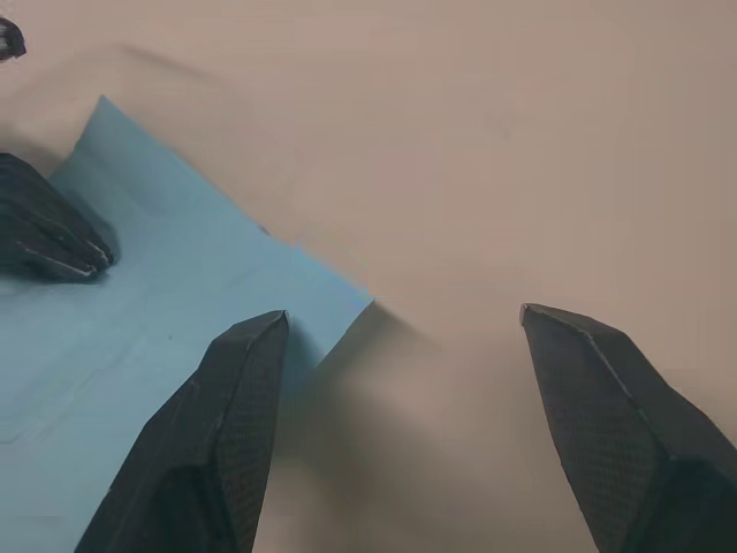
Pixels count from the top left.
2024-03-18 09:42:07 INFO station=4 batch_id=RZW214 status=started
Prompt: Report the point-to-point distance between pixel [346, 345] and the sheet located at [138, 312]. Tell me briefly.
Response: 5.7 cm or so.

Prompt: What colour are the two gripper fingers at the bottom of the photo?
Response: Dark grey or black

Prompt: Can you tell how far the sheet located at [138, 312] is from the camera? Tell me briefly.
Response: It's about 11.9 cm away.

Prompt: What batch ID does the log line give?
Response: The batch ID is RZW214.

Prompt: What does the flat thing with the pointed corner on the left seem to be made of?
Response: Paper or thin cloth

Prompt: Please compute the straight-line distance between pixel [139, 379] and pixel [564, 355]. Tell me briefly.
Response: About 9.7 cm, straight-line.

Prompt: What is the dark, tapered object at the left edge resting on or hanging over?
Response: It is on or over the light blue sheet.

